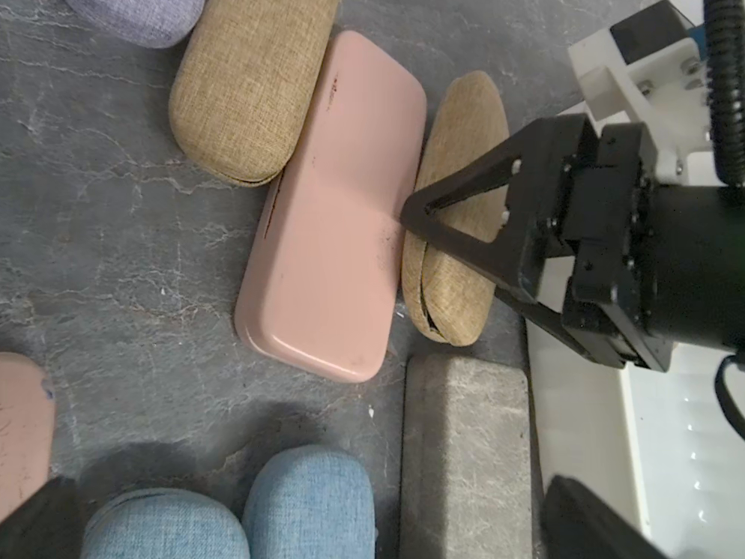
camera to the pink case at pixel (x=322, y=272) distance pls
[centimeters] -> 22.3 cm
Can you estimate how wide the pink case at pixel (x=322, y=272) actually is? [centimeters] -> 6.7 cm
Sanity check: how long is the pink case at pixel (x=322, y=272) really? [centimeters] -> 16.1 cm
